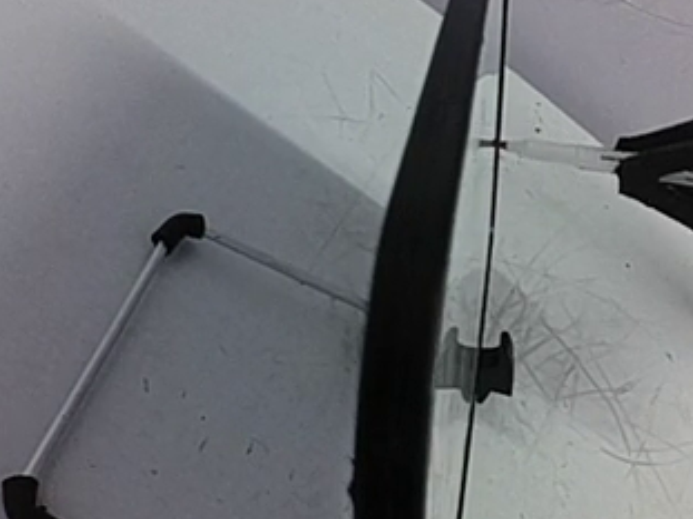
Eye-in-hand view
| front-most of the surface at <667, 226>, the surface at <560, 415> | the surface at <560, 415> |
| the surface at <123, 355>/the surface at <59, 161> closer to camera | the surface at <123, 355> |
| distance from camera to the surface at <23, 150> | 315 mm |
